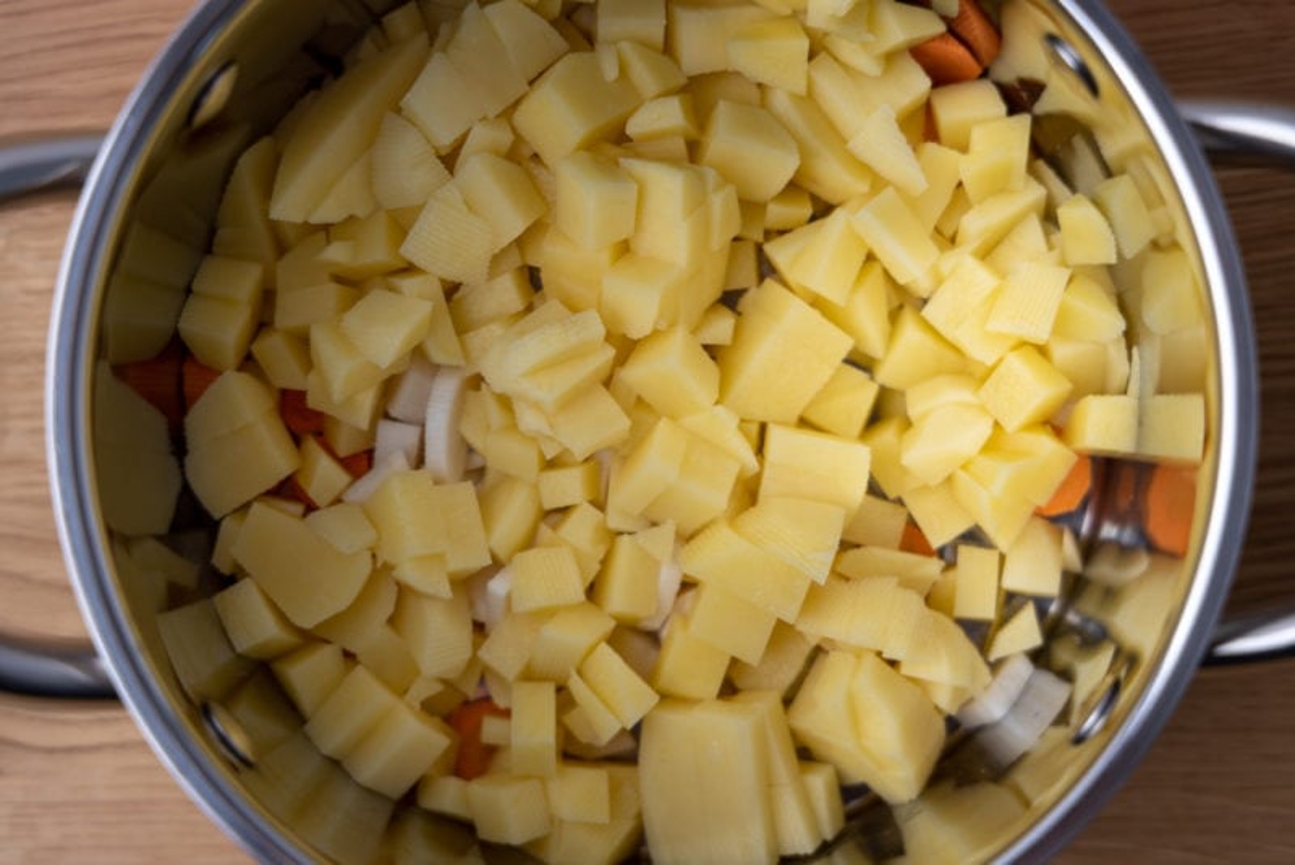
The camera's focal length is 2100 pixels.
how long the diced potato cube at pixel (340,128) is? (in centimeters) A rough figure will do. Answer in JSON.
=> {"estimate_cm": 5}
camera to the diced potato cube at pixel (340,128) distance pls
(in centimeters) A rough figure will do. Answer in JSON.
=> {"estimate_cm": 44}
